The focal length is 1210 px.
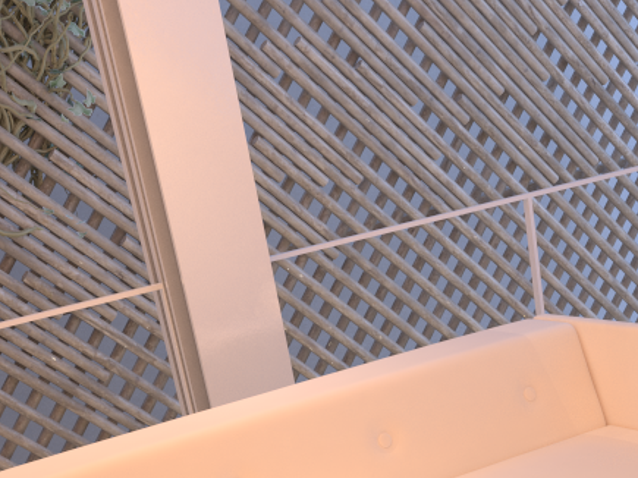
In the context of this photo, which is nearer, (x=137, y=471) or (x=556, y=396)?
(x=137, y=471)

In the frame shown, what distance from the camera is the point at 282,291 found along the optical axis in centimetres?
384

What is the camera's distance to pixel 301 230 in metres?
3.89

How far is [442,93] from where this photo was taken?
4.17 metres

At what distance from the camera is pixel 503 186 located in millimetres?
4392

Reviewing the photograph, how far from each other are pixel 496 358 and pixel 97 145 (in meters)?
2.04

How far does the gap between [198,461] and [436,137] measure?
2.74 m

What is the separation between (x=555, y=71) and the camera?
175 inches

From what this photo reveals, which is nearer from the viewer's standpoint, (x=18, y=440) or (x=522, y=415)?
(x=522, y=415)

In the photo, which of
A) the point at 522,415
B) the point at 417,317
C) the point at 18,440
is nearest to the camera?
the point at 522,415

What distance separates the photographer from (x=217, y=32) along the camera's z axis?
195cm

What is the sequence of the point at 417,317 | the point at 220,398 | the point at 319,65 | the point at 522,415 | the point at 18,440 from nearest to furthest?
the point at 522,415 → the point at 220,398 → the point at 18,440 → the point at 319,65 → the point at 417,317

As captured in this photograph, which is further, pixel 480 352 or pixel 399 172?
pixel 399 172

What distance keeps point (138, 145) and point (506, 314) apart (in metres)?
4.02

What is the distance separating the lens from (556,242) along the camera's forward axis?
4.53 metres

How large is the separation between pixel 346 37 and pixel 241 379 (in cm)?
218

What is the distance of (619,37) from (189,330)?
2989mm

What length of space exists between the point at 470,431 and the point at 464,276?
403 cm

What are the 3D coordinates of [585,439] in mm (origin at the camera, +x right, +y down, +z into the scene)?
(377, 274, 1695)

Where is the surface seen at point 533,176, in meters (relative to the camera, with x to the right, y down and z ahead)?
(0.74, -0.19, 4.40)

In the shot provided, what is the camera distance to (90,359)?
356cm

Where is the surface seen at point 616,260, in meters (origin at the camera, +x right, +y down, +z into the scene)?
(1.10, 0.09, 4.62)

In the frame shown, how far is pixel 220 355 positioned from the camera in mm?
1952
